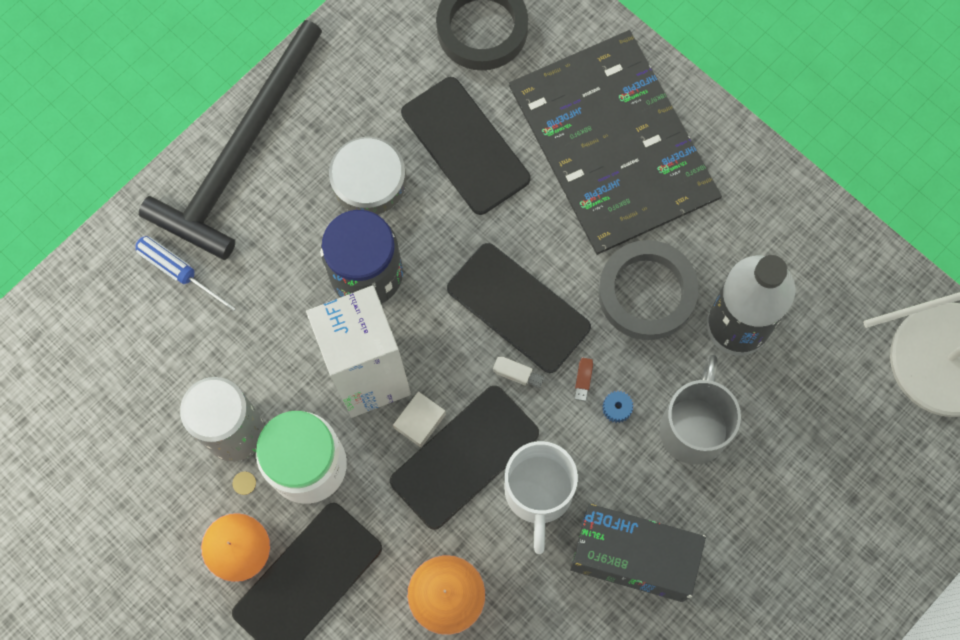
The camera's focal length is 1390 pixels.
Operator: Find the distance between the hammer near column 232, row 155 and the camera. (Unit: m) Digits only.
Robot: 1.57
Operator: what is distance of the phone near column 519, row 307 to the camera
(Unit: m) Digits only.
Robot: 1.53
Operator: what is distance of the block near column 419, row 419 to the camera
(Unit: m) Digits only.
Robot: 1.48
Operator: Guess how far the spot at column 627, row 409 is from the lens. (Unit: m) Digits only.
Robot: 1.49
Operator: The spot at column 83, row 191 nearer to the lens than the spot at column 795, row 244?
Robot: No
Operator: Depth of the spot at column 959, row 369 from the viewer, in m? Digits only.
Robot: 1.50
